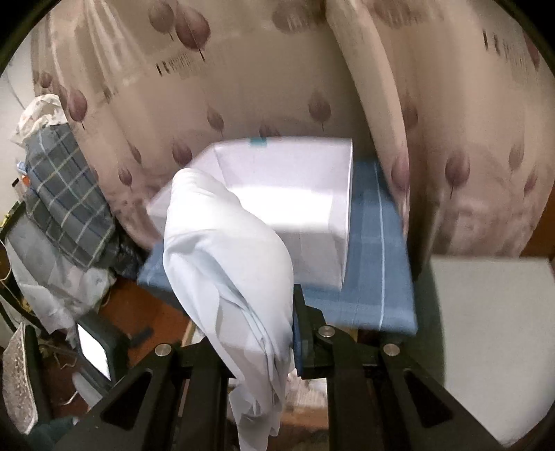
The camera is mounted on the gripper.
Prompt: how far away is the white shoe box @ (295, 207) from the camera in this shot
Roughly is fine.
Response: about 0.41 m

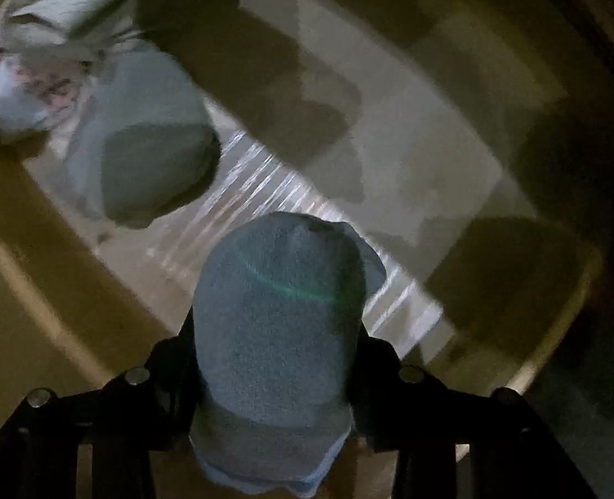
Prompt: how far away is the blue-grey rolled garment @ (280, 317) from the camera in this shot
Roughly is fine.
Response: about 0.08 m

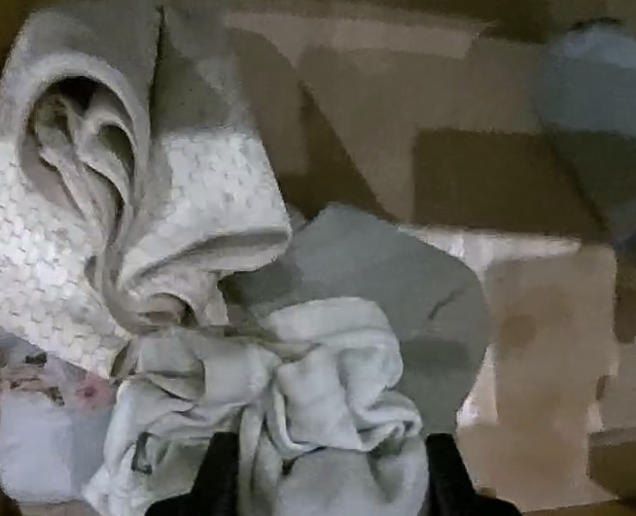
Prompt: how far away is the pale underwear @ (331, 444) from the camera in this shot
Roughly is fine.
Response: about 0.11 m

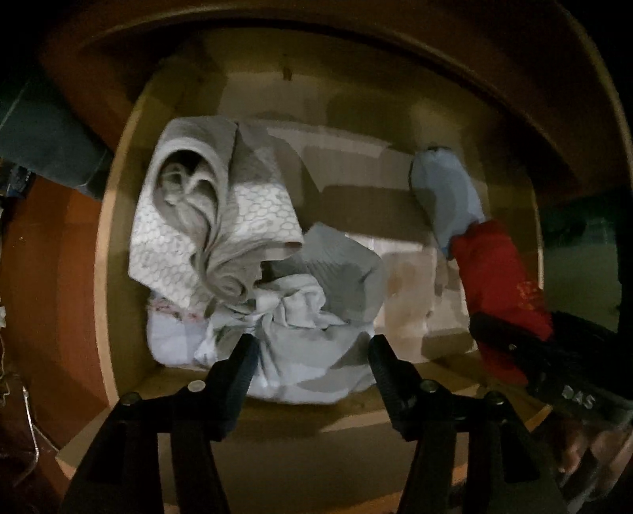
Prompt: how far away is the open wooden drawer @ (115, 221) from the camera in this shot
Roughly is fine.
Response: about 0.10 m

